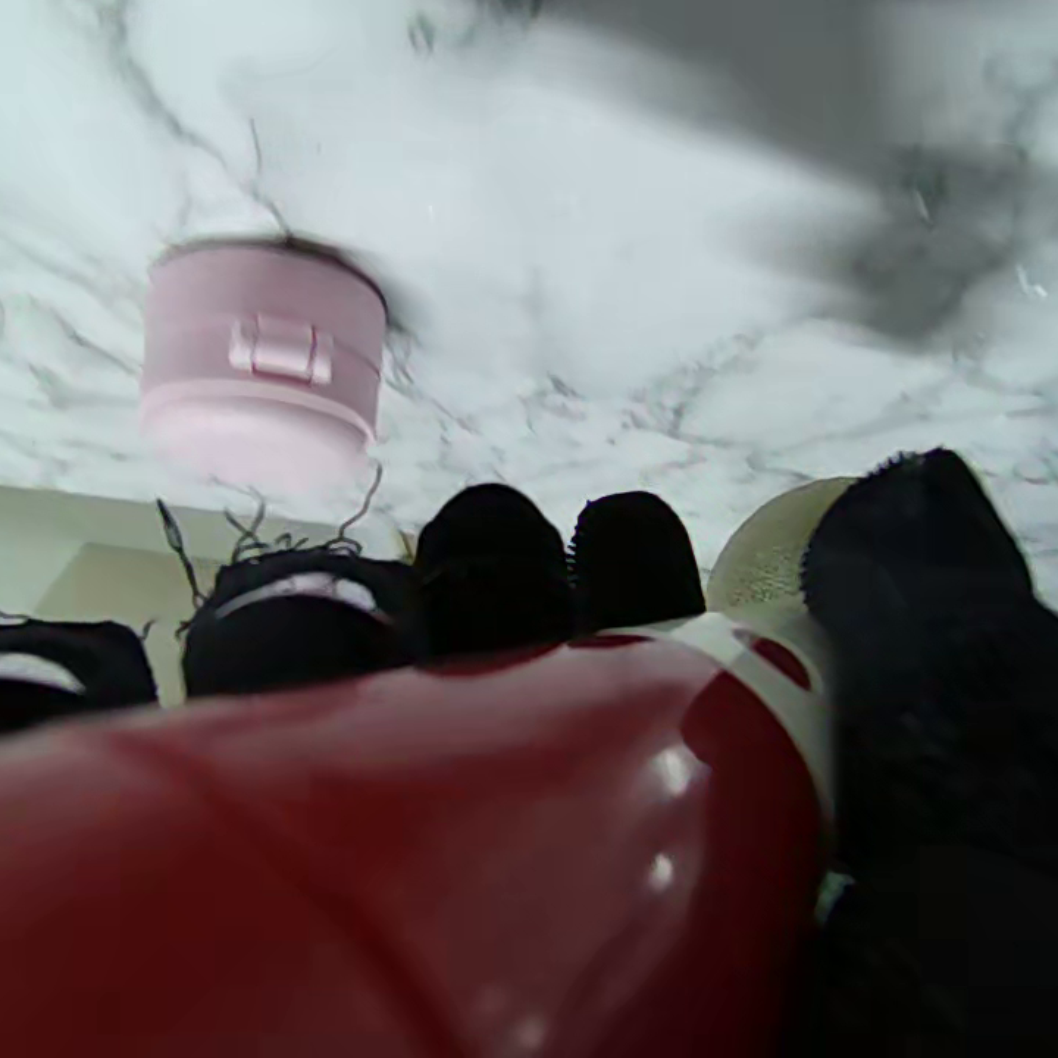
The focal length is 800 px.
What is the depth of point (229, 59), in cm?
14.1
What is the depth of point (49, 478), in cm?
45.3
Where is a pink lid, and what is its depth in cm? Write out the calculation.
Pixel: (265, 318)
Endpoints: (146, 355), (379, 377)
Apparent size = √((379 - 146)² + (377 - 355)²) = 234 px
Physical size ≈ 5.8 cm
Distance from the camera = focal length · physical size / apparent size = 800 · 5.8 / 234 = 19.8 cm
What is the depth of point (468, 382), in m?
0.285
